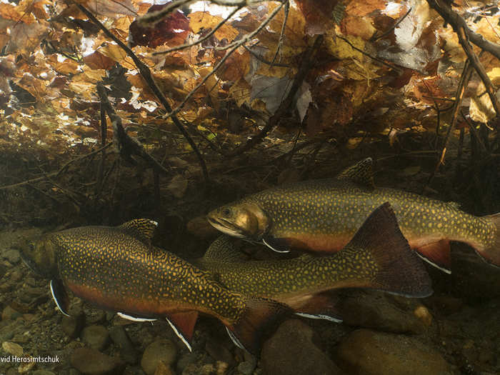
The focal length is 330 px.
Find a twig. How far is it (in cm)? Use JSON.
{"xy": [151, 86], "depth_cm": 46.6}
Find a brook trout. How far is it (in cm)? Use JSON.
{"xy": [145, 281], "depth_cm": 42.1}
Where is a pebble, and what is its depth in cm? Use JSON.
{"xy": [388, 355], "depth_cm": 36.3}
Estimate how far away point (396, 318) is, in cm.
39.7
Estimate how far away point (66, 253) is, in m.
0.475
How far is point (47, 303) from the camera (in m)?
0.562
